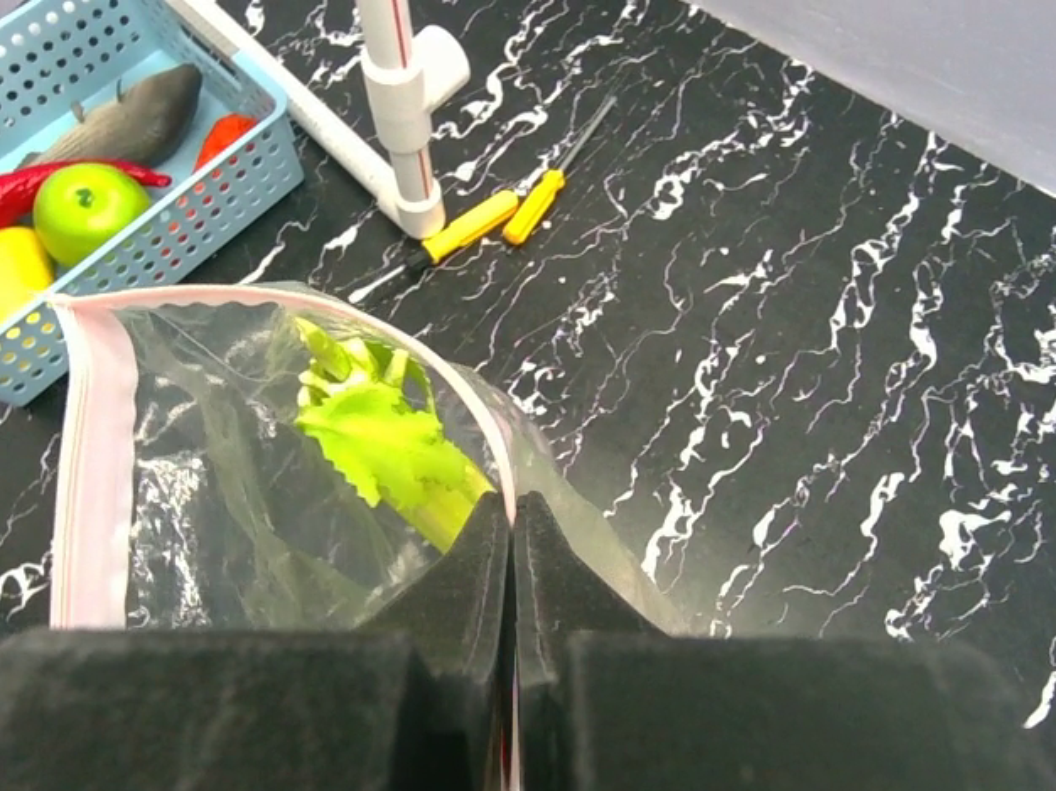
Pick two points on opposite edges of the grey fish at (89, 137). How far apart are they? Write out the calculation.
Real size: about 13.4 cm
Edge pixels: (25, 157), (197, 106)
Size in the image = sqrt((197 - 25)^2 + (157 - 106)^2) = 179 px
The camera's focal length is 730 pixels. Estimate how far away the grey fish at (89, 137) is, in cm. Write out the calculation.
Depth = focal length * real size / size in the image = 730 * 13.4 / 179 = 54.6 cm
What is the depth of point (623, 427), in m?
0.510
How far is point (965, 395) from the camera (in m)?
0.517
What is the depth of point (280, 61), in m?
0.610
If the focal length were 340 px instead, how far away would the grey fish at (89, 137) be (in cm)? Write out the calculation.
Depth = focal length * real size / size in the image = 340 * 13.4 / 179 = 25.5 cm
